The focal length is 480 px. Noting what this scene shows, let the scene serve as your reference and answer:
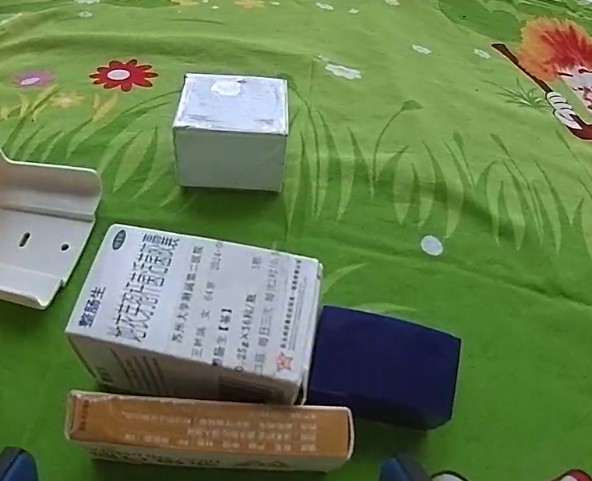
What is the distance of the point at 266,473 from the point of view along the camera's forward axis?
0.140 meters

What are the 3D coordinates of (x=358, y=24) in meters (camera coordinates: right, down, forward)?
(0.049, -0.153, 0.314)

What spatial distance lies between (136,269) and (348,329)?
6.7 centimetres

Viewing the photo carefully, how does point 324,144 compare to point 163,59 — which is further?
point 163,59

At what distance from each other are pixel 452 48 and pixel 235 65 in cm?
15.7

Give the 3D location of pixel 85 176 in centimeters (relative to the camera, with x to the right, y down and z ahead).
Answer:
(-8.7, -2.9, 18.8)

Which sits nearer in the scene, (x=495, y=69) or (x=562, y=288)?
(x=562, y=288)

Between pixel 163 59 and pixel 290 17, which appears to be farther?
pixel 290 17

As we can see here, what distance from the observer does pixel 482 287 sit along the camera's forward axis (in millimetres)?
194

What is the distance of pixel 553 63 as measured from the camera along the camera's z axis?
0.323 meters

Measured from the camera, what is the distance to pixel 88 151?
21.4 centimetres

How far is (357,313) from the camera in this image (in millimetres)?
150

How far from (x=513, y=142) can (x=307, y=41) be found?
0.456ft

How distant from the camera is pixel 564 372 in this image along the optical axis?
0.576 ft

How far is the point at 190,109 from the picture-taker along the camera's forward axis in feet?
0.605

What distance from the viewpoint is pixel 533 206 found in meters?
0.228

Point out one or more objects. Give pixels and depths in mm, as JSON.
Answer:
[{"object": "green cloth", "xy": [437, 209], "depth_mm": 214}, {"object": "small white cube box", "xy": [230, 131], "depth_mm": 181}, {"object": "white tray-like holder", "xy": [1, 232], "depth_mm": 180}, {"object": "orange box", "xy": [211, 432], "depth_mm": 118}, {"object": "dark blue box", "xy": [382, 369], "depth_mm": 142}, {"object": "white medicine box", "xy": [195, 322], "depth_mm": 126}]
